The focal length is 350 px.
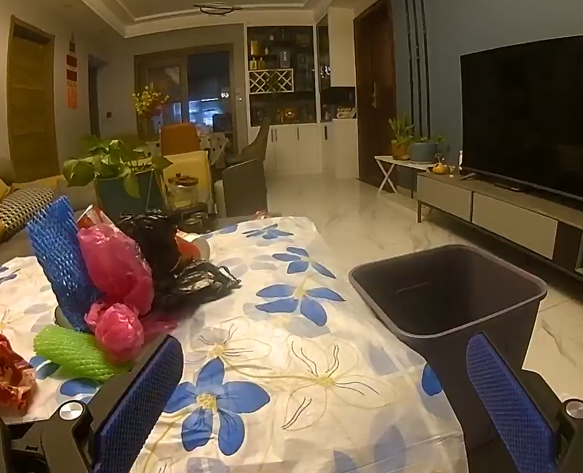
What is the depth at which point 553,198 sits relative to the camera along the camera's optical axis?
1.427 metres

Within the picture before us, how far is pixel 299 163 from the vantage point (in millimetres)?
4924

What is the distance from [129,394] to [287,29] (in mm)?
5248

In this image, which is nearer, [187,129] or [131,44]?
[187,129]

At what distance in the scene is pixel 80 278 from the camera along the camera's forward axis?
357mm

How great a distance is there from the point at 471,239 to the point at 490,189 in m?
0.402

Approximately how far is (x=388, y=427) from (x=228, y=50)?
16.790ft

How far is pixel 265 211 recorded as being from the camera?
2451 millimetres

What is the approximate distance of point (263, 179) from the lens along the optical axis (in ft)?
7.806

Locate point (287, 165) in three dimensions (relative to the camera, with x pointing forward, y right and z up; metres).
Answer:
(4.926, -0.068, 1.012)

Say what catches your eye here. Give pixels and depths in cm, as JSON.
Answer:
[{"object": "TV", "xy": [556, 127], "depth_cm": 126.3}, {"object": "low cabinet", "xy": [550, 223], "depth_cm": 117.6}, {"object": "dark empty bin", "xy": [448, 296], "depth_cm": 53.9}]

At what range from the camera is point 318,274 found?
1.591 ft

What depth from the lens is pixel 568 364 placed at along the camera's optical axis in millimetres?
832

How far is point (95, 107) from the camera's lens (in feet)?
14.008

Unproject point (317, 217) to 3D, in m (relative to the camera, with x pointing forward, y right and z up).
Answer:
(2.774, 0.207, 0.153)

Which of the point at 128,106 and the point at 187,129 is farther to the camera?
the point at 128,106

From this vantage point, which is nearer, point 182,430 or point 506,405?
point 506,405

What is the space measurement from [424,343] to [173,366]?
0.280 meters
